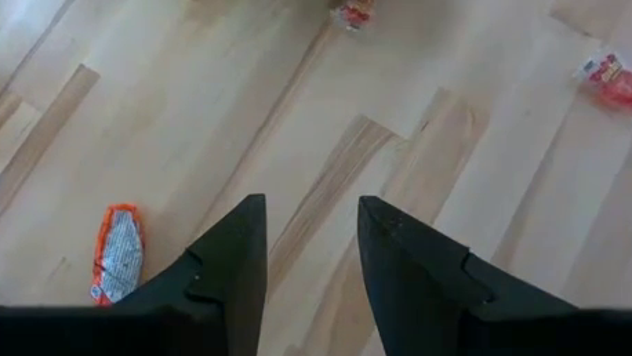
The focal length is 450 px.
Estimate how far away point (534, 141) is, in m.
0.318
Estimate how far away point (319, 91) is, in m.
0.346
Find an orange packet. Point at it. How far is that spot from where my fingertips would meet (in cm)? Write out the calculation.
Where the fingertips would meet: at (314, 214), depth ≈ 11.0 cm
Orange packet: at (119, 253), depth ≈ 31.2 cm
Forward = object depth - fingertip depth = 31.2 - 11.0 = 20.2 cm
Right of the fingertips ≈ -11.8 cm
Down from the fingertips ≈ 6.3 cm
Straight-line distance = sqrt(forward^2 + right^2 + down^2) = sqrt(20.2^2 + (-11.8)^2 + 6.3^2) = 24.2 cm
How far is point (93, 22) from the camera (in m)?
0.385
